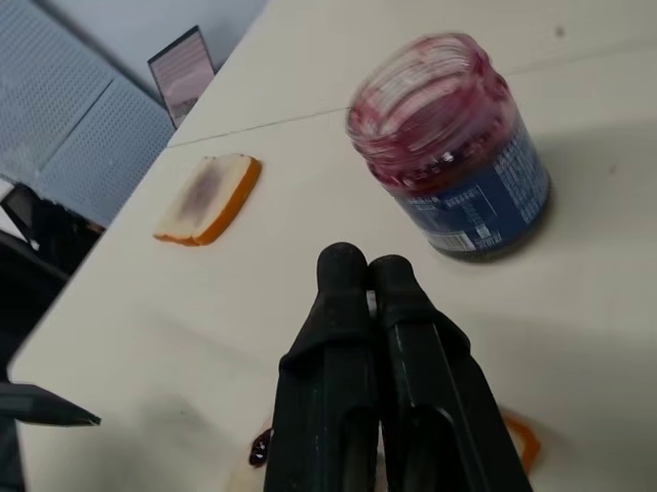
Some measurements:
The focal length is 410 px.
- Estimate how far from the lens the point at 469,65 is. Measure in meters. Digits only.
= 0.137
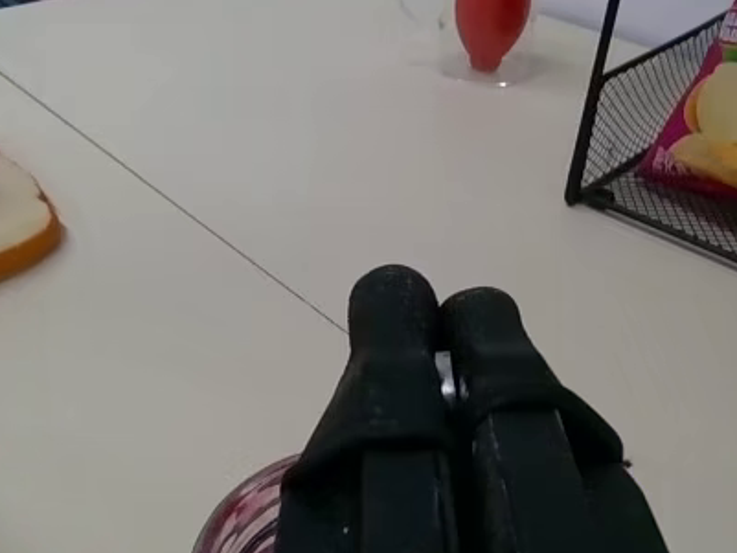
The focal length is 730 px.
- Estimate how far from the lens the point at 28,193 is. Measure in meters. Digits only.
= 0.346
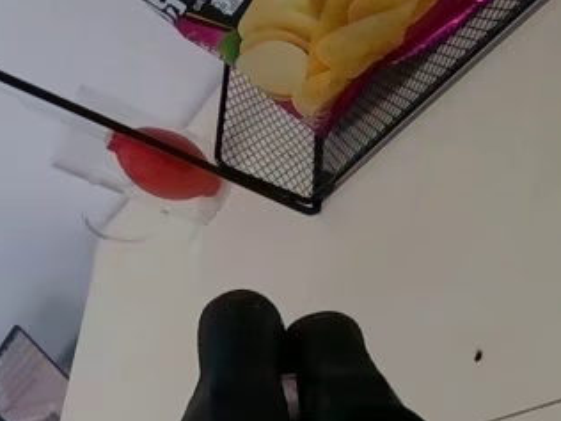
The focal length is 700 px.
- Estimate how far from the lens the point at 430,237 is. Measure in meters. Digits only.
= 0.312
